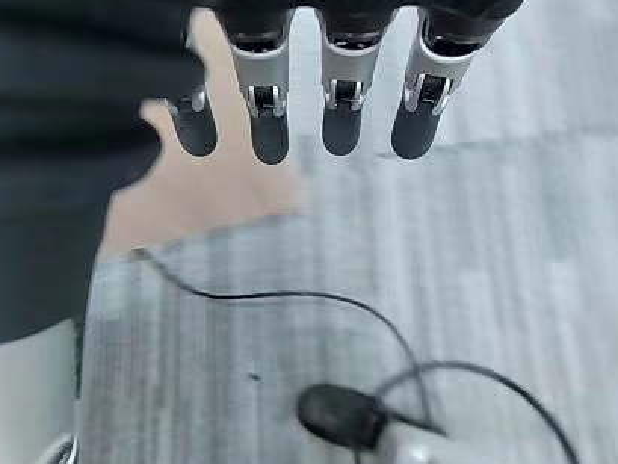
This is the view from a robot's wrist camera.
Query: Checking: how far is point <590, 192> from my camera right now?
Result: About 64.9 cm
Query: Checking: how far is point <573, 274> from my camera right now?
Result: About 61.7 cm
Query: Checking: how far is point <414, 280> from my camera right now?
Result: About 61.7 cm
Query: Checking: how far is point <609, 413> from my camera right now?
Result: About 57.0 cm
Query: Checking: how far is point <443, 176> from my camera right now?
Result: About 65.8 cm
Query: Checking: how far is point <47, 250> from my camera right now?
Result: About 6.4 cm
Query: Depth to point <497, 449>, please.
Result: About 55.8 cm
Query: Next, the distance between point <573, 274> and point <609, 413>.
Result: About 16.1 cm
